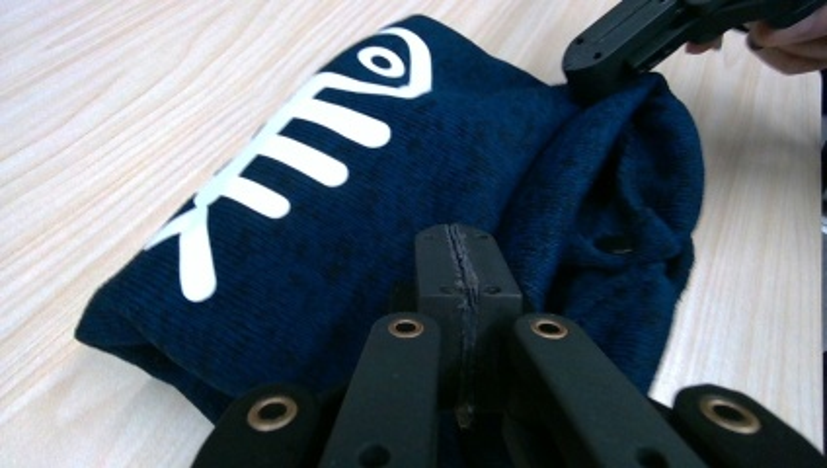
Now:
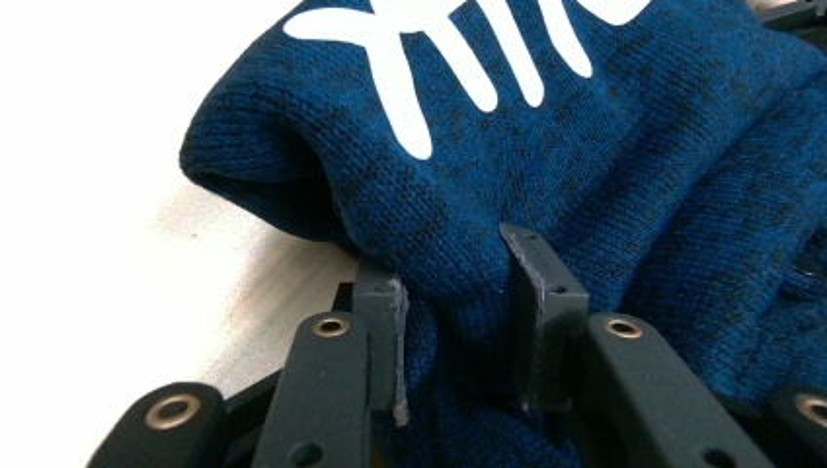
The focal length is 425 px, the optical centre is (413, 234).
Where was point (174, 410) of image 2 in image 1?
on the gripper
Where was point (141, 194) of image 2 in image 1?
hidden
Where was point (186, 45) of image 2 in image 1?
[150, 205]
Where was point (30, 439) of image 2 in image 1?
out of view
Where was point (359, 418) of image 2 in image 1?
on the gripper
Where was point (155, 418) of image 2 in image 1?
on the gripper
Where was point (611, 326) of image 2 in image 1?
on the gripper
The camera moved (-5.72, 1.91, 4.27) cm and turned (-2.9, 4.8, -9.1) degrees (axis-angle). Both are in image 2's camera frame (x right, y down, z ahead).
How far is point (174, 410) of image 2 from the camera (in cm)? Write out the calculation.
Same point in image 1: it moves with the camera, so can't triangulate
Estimated depth ≈ 5.8 cm
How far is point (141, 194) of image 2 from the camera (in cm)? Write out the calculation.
Same point in image 1: hidden, so can't triangulate
Estimated depth ≈ 11.1 cm
